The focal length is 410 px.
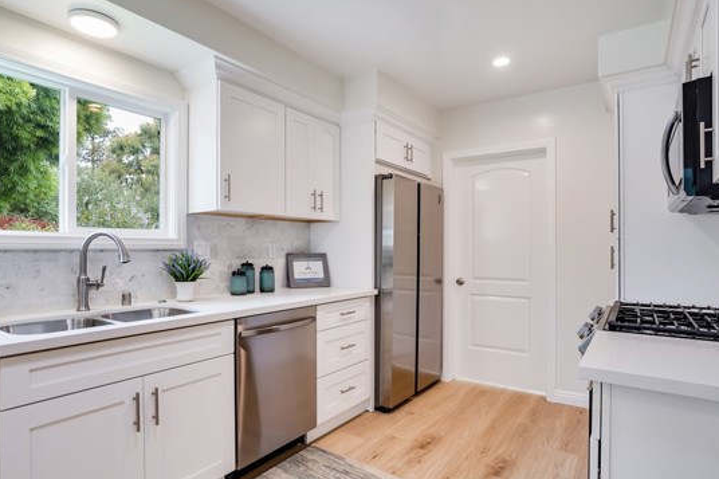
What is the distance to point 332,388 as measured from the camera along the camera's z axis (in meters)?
2.61

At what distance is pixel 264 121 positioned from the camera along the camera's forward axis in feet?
8.64

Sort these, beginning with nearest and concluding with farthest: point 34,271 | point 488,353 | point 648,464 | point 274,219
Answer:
point 648,464 → point 34,271 → point 274,219 → point 488,353

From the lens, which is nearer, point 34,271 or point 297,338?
point 34,271

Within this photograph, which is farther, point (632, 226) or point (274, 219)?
point (274, 219)

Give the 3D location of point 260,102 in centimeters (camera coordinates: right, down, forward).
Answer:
(-63, -87, 261)

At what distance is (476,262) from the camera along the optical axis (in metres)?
3.67

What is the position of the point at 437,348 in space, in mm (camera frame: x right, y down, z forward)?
(690, 962, 3597)

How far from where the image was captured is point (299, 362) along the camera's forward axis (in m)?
2.35

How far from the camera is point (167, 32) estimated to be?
201 centimetres

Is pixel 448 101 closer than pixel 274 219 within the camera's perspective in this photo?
No

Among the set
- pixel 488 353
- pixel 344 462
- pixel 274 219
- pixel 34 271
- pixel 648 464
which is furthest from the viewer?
pixel 488 353

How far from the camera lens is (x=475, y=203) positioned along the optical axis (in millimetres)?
3696

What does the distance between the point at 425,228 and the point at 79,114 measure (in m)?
2.46

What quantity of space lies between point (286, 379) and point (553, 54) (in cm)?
267

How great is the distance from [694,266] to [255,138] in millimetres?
2475

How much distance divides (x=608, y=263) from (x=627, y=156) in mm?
1139

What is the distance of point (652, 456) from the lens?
1.01 m

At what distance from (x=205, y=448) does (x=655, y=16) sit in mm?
3187

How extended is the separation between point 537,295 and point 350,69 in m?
2.32

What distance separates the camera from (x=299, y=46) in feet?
8.71

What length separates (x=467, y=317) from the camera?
12.2 feet

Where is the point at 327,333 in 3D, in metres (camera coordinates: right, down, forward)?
(-0.20, 0.60, 2.59)
